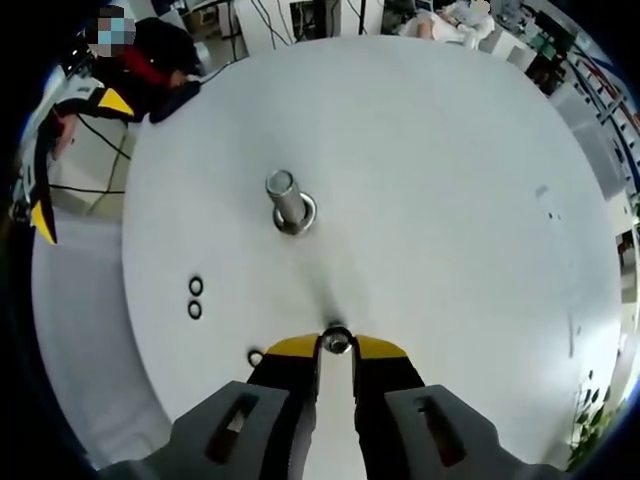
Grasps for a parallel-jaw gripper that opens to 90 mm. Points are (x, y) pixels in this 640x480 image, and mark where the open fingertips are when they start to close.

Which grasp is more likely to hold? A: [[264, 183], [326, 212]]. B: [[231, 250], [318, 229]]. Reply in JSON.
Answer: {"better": "A", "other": "slips"}

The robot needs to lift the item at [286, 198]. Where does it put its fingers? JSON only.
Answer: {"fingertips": [[258, 197], [322, 212]]}

